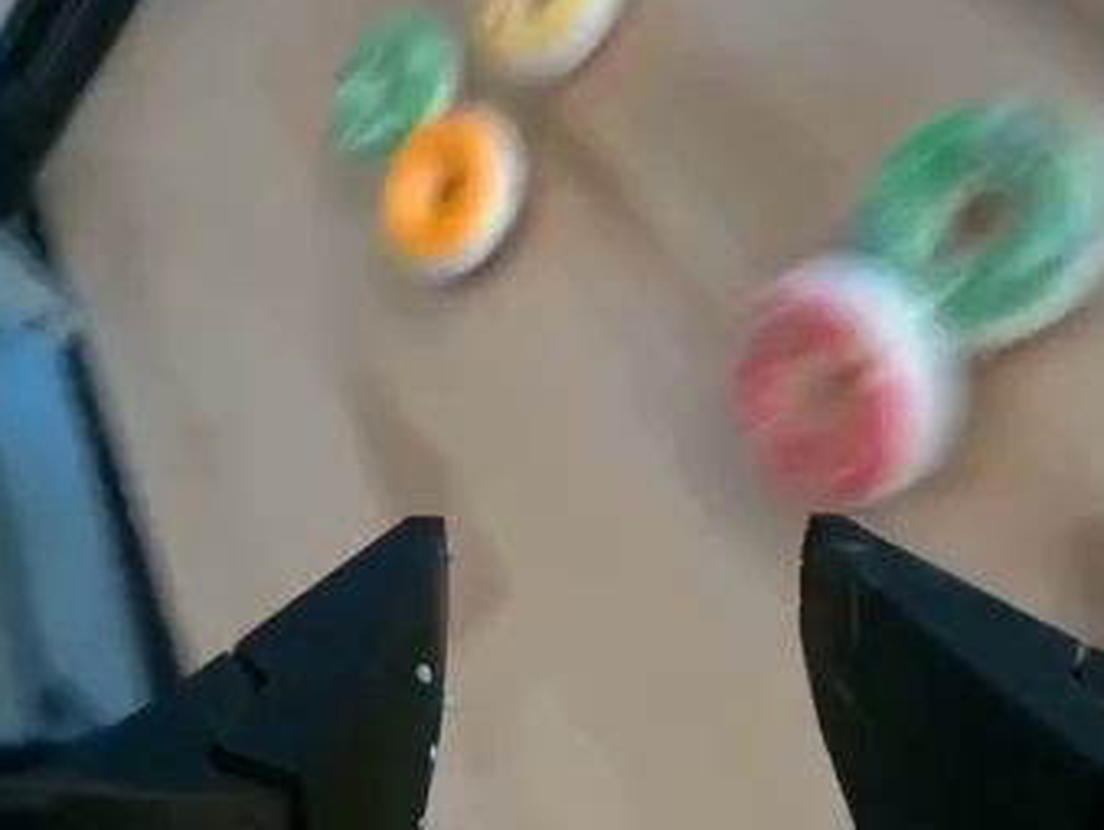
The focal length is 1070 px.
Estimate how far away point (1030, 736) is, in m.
0.07
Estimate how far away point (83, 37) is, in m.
0.49
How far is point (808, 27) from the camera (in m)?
0.26
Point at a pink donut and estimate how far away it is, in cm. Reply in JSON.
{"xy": [844, 380], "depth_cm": 20.7}
